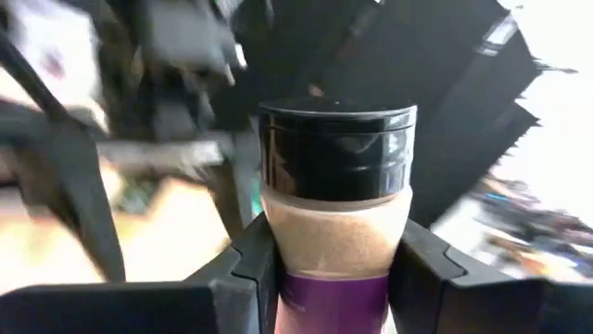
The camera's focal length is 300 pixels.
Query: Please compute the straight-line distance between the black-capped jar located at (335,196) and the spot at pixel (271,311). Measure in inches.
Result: 1.3
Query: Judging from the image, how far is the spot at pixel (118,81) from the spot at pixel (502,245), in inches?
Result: 108.3
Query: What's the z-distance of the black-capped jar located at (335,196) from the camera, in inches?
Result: 2.9
